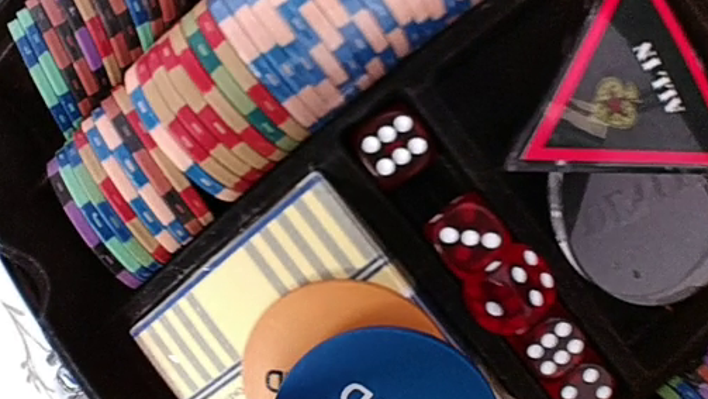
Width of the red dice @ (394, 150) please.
~1.6 centimetres

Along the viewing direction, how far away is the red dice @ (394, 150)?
~10.7 centimetres

